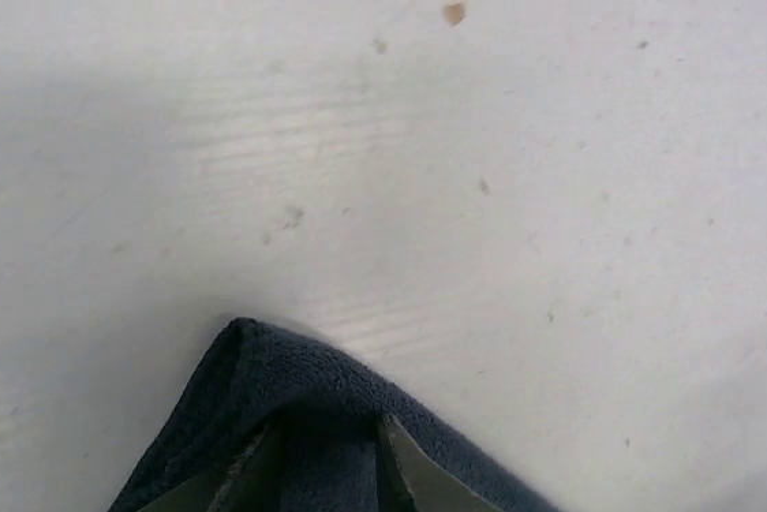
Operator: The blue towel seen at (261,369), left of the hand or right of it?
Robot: left
